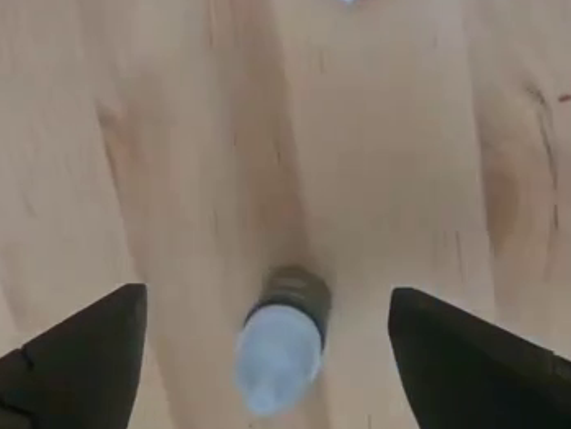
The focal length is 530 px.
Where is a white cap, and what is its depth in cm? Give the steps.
Pixel: (282, 341)
Edge pixels: (278, 305), (278, 411)
Apparent span = 411 − 305 = 106 px
Physical span ≈ 2.2 cm
Depth = focal length × physical span / apparent span = 530 × 2.2 / 106 = 11.0 cm
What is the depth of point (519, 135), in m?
0.118
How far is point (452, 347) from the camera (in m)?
0.081
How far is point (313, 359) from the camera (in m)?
0.113
